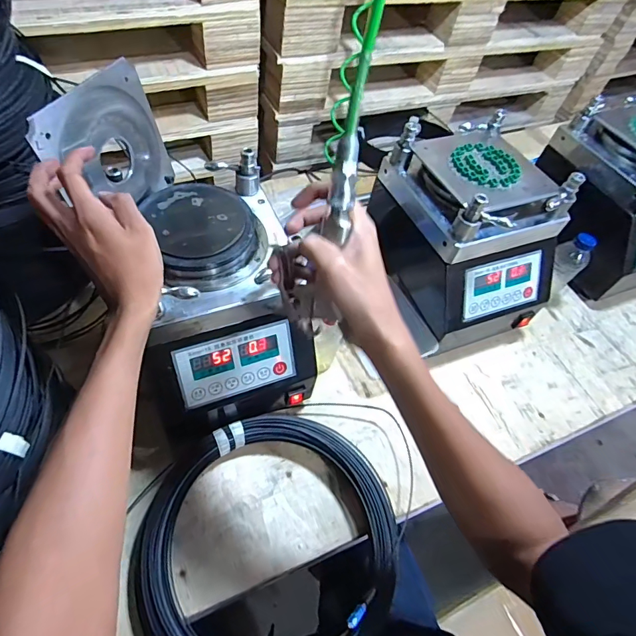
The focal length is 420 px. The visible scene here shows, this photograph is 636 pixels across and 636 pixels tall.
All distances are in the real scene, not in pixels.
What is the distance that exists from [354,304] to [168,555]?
406 mm

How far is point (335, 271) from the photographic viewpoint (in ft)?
1.09

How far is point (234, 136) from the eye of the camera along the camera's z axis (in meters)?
1.00

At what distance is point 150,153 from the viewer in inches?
20.79

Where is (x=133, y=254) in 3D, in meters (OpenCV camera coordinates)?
(-0.168, -0.058, 0.365)

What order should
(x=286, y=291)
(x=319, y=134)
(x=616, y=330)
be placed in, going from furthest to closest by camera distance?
(x=319, y=134) > (x=616, y=330) > (x=286, y=291)

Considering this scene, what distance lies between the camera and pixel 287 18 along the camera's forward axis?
82.8 cm

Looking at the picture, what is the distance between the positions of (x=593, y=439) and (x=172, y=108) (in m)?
1.81

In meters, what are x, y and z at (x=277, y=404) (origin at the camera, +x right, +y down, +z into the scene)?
(-0.063, 0.129, 0.632)

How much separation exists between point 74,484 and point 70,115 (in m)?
0.35

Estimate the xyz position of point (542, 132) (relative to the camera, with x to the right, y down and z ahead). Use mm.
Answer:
(647, -544, 1238)

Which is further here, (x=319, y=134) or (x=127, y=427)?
(x=319, y=134)

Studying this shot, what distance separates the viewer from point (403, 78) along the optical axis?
3.956 feet

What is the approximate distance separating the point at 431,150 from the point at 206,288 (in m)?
0.42

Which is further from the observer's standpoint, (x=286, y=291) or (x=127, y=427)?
(x=286, y=291)

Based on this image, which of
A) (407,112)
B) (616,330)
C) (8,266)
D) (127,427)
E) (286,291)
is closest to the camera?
(127,427)

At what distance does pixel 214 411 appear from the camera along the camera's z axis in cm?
59.5

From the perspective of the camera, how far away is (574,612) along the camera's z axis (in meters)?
0.31

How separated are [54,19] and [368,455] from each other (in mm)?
889

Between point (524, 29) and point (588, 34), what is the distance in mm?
270

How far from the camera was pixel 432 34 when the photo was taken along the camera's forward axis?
1083 mm

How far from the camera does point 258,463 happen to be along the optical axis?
0.62 metres

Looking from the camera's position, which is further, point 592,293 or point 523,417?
point 592,293
